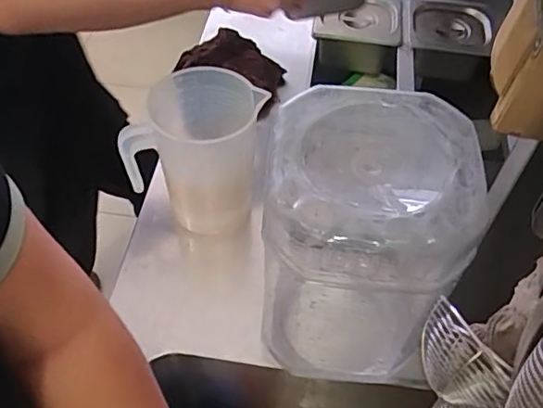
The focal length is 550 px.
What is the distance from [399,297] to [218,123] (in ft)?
1.217

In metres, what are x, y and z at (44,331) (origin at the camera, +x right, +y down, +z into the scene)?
(-0.152, 0.085, 0.365)

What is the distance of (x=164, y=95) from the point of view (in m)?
0.668

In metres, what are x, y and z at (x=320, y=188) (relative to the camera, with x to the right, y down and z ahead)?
(0.038, -0.012, 0.424)

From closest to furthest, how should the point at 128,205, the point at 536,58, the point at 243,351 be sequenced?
the point at 536,58
the point at 243,351
the point at 128,205

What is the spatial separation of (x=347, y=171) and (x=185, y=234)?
37.7 cm

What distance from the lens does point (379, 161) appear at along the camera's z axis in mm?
449

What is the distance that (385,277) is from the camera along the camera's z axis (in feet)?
1.403

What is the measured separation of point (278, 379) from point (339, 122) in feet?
1.213

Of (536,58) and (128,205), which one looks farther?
(128,205)

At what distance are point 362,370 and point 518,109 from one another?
34.3 cm

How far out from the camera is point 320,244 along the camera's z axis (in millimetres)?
407

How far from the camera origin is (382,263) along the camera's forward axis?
0.413 m

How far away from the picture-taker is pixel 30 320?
355 mm

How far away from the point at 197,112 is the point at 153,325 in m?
0.278

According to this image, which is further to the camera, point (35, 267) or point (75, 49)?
point (75, 49)

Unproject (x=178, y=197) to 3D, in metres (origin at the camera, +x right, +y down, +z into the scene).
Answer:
(-0.119, -0.009, 0.700)

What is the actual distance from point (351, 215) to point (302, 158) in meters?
0.069

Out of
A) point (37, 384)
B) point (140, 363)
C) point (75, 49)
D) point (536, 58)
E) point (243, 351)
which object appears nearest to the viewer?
point (536, 58)

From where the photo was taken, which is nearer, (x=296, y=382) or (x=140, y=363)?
(x=140, y=363)

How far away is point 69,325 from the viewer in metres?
0.380

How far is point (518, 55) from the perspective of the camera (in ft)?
1.018

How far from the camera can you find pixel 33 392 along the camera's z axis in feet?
1.294
